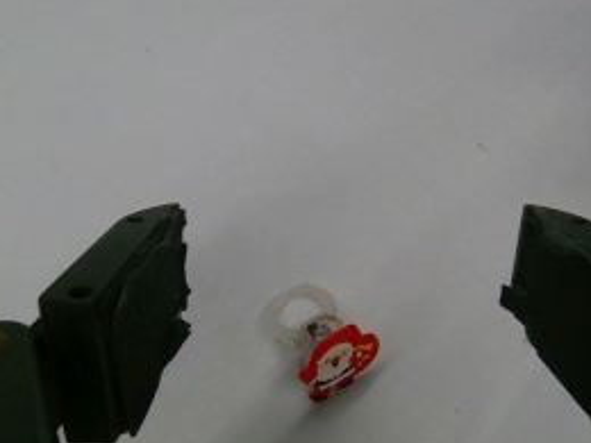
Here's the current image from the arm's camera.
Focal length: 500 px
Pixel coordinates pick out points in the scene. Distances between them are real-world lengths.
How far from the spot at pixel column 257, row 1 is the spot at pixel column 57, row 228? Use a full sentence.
Taking depth into account, the spot at pixel column 57, row 228 and the spot at pixel column 257, row 1 are 14.2 cm apart.
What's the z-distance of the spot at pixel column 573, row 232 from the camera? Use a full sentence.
The camera sees the spot at pixel column 573, row 232 at a depth of 8.6 cm.
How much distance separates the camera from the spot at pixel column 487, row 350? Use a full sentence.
The spot at pixel column 487, row 350 appears at a camera distance of 15.5 cm.
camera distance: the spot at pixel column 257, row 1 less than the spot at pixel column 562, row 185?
No.
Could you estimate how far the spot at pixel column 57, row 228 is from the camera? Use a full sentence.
The camera is separated from the spot at pixel column 57, row 228 by 16.4 cm.
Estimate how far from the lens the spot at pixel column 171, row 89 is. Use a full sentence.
The depth of the spot at pixel column 171, row 89 is 20.1 cm.
